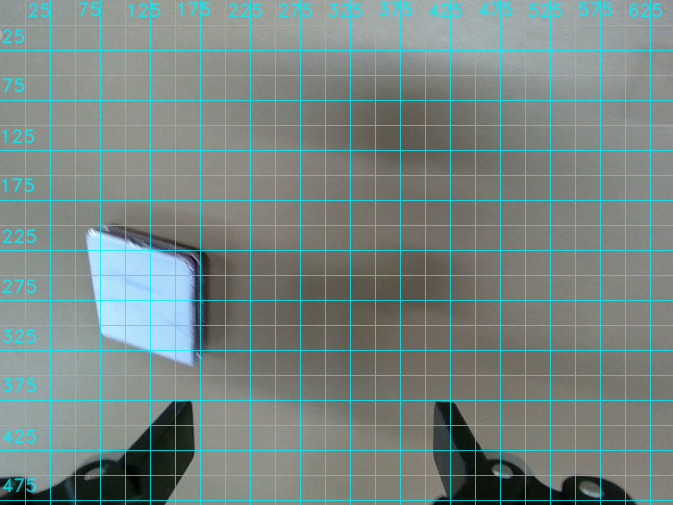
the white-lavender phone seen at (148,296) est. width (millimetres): 78
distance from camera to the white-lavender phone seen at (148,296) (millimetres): 267
